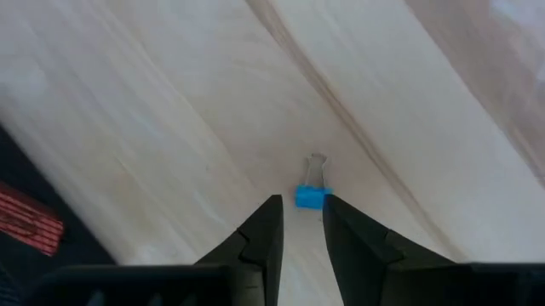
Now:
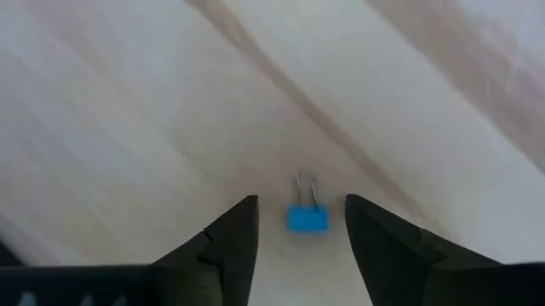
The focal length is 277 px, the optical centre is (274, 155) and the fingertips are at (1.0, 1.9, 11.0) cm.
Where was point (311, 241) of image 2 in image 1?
[314, 217]
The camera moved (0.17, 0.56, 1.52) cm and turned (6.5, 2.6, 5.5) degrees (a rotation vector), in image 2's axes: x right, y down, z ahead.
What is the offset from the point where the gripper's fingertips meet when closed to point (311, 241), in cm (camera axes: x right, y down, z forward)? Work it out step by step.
Match in image 1: (314, 217)
Lens distortion: small
Corrected for the turn = (314, 217) rotated by (-6.5, -2.6, -5.5) degrees = (310, 247)
Shift in y = 247 - 241 = 6 px, too small to triangulate
Estimated depth ≈ 11.4 cm
Right of the camera = (x - centre x) * depth / focal length = (311 - 274) * 11.4 / 277 = 1.5 cm
Down from the camera = (y - centre y) * depth / focal length = (241 - 155) * 11.4 / 277 = 3.5 cm
From the fingertips = (right, down, depth) - fingertips = (1.5, 3.5, 11.4) - (1.0, 1.9, 11.0) = (0.5, 1.6, 0.4) cm
If I closed now, would that point be between the fingertips? maybe
